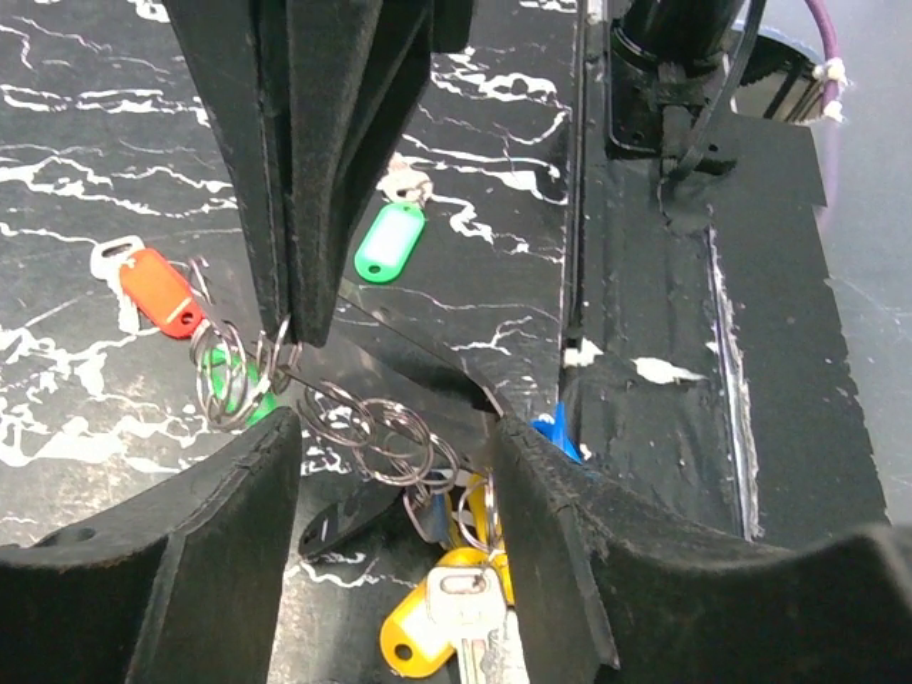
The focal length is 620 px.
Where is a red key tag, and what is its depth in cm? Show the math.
Position in the image: (157, 291)
Edges: (143, 312), (180, 275)
Span in the image = sqrt((180 - 143)**2 + (312 - 275)**2) = 52 px
Physical span ~ 2.2 cm
Depth = focal length * physical span / span in the image = 620 * 2.2 / 52 = 26.2 cm
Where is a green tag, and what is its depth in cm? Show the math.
Position in the image: (379, 260)
Edges: (369, 231), (410, 252)
Span in the image = sqrt((410 - 369)**2 + (252 - 231)**2) = 46 px
Physical span ~ 2.3 cm
Depth = focal length * physical span / span in the image = 620 * 2.3 / 46 = 31.0 cm
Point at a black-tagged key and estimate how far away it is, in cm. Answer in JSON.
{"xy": [355, 513], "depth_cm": 21.9}
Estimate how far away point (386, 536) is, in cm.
22.2
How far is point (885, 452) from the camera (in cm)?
24.5
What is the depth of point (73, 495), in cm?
22.4
